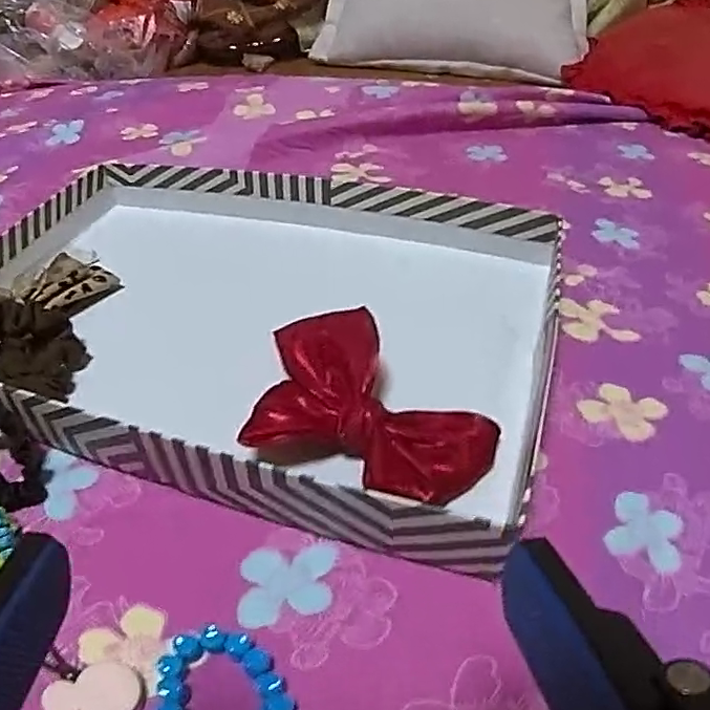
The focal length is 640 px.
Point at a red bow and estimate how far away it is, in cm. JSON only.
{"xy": [423, 455], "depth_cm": 24.3}
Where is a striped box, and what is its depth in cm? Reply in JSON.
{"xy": [359, 516], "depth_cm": 21.8}
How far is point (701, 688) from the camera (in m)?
0.07
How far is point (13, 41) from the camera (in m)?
0.89
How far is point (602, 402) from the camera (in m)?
0.28
